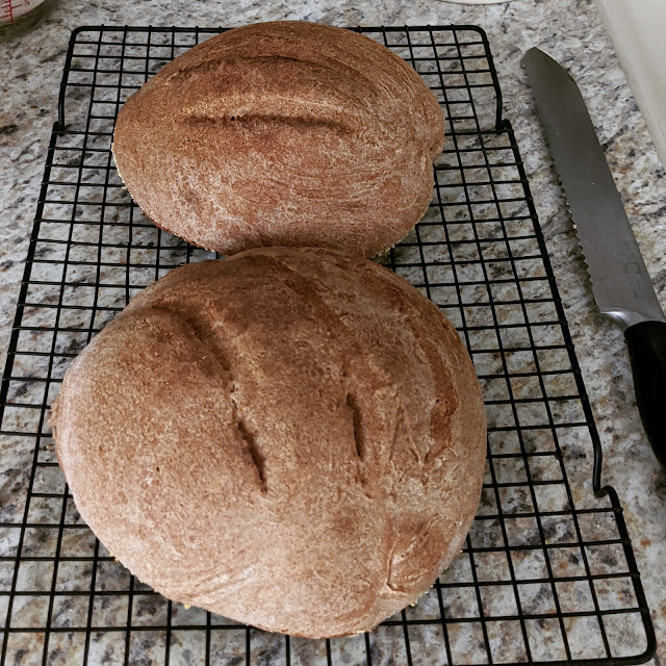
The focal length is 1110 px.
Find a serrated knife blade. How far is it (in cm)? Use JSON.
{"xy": [591, 195], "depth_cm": 65.2}
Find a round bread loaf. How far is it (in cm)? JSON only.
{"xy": [279, 438], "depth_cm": 47.9}
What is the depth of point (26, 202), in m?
0.665
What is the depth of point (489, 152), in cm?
70.3
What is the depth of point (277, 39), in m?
0.590
